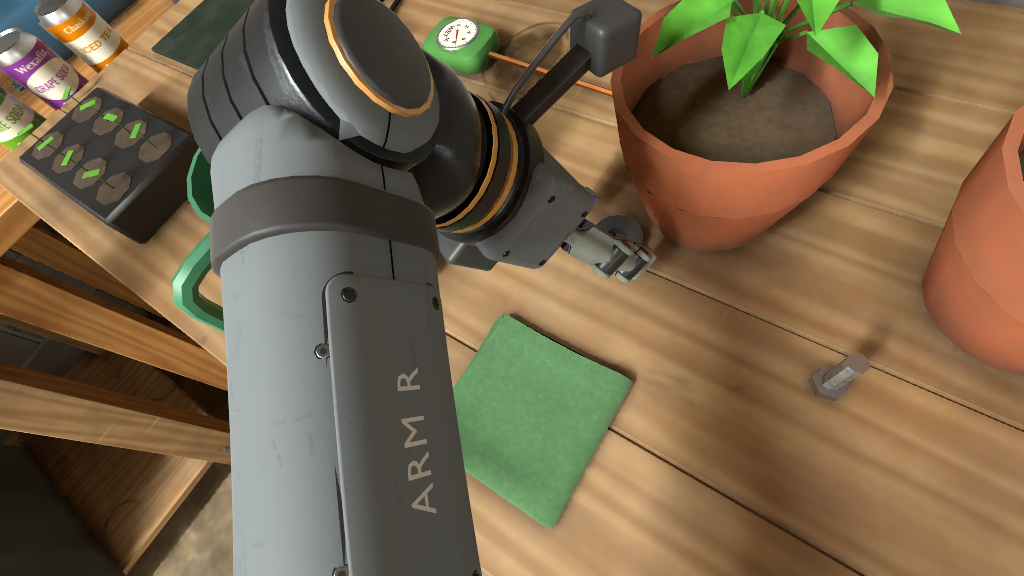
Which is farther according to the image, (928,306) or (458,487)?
(928,306)

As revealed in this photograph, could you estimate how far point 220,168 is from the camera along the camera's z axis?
14.0cm

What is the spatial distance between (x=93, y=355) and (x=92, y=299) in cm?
79.6

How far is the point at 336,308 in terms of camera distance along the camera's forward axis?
0.406 ft

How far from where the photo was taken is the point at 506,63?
50.8 centimetres

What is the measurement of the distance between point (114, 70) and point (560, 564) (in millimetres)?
822

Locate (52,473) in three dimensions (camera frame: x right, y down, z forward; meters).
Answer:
(-1.248, 0.504, 1.319)

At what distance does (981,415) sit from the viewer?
0.290m

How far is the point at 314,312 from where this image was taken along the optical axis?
122mm

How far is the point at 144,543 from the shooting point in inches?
46.51

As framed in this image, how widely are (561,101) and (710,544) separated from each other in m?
0.385

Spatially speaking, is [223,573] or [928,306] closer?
[928,306]

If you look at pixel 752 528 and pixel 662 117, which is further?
pixel 662 117

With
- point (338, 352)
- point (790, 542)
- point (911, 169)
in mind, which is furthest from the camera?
point (911, 169)

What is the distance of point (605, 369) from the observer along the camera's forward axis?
1.112ft

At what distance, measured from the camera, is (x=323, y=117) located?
0.137 m

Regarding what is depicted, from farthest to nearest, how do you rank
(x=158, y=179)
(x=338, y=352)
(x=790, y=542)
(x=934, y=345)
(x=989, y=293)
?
(x=158, y=179) → (x=934, y=345) → (x=790, y=542) → (x=989, y=293) → (x=338, y=352)

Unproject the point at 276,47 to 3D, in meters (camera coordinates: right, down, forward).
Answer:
(-0.063, -0.065, 0.131)

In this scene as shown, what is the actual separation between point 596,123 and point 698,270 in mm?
173

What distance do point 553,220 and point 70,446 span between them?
68.17 inches

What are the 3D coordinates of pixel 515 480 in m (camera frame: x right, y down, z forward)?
(0.002, 0.127, 0.321)

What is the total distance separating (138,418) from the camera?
100.9 cm

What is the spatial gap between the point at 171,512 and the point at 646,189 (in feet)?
4.714
